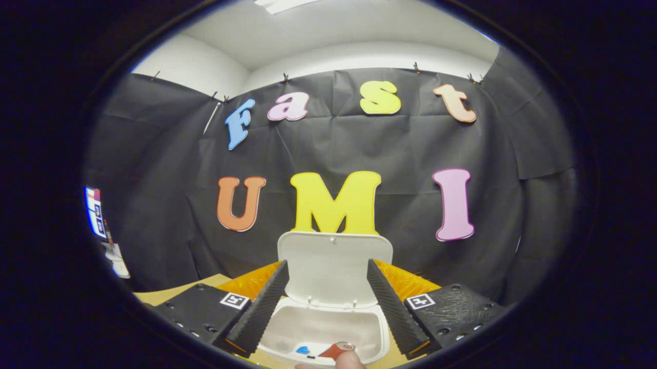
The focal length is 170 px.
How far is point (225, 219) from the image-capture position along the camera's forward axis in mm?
724

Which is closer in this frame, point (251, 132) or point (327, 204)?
point (327, 204)

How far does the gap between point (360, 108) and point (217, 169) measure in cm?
86.7

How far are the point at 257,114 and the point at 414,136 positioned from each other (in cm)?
84.9

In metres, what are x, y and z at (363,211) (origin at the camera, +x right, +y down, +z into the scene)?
(0.121, 0.090, 0.592)

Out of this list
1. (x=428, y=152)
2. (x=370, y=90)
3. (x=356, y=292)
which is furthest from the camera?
(x=370, y=90)

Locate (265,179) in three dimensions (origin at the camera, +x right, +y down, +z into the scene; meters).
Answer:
(-0.306, -0.060, 0.716)

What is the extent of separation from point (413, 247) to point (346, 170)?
1.382 ft

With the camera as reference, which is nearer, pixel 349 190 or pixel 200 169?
pixel 349 190

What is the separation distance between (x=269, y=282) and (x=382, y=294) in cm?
8.6

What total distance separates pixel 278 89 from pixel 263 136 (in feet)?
1.34

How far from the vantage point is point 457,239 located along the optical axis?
1.469 feet

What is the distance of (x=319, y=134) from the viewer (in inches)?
26.80

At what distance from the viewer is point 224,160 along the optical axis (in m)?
0.79

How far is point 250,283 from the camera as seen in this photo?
0.09 metres

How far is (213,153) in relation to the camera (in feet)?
2.67

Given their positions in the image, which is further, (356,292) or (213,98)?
(213,98)

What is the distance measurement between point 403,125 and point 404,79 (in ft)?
1.18

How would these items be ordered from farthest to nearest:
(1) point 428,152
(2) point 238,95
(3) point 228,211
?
(2) point 238,95
(3) point 228,211
(1) point 428,152

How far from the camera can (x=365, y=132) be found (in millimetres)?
637

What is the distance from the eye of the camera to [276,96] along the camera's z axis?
2.605ft

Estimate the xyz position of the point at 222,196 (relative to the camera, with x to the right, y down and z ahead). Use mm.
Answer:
(-592, 37, 751)

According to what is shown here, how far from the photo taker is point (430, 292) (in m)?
0.07
